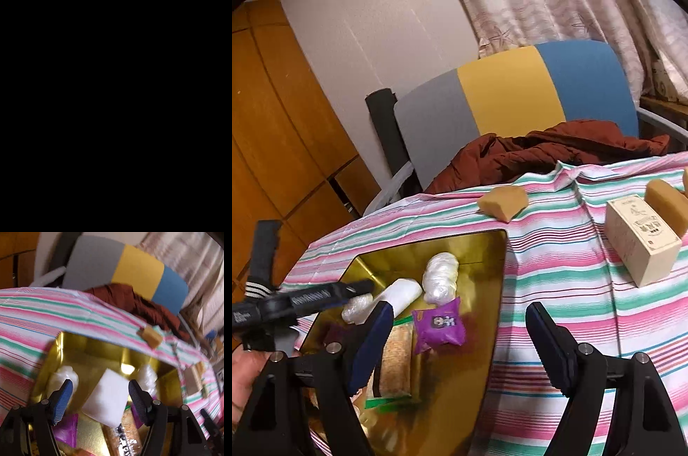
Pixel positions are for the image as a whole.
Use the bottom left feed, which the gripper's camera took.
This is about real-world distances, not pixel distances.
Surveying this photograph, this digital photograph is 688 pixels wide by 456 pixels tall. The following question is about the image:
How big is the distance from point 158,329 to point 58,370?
35.9cm

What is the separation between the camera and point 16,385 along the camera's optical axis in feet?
0.376

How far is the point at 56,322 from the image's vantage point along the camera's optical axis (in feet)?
0.756

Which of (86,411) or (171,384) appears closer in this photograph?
(86,411)

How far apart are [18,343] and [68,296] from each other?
0.746 ft

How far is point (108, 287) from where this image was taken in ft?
1.465

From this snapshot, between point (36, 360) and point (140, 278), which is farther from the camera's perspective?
point (140, 278)

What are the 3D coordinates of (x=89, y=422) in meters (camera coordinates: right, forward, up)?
(-0.032, 0.130, -0.123)

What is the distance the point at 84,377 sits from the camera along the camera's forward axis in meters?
0.176

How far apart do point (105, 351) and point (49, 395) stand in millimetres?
123

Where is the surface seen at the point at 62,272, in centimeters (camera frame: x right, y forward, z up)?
(-34.2, 59.3, 53.7)

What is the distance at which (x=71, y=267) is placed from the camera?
618 millimetres

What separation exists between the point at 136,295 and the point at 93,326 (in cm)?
38.4

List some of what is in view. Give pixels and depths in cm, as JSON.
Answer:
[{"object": "white block", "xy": [108, 395], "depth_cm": 14.2}]

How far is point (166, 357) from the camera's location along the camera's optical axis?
31.7 cm

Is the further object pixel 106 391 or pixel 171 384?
pixel 171 384

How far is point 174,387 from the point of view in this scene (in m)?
0.205

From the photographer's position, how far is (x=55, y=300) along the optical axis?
0.280 meters
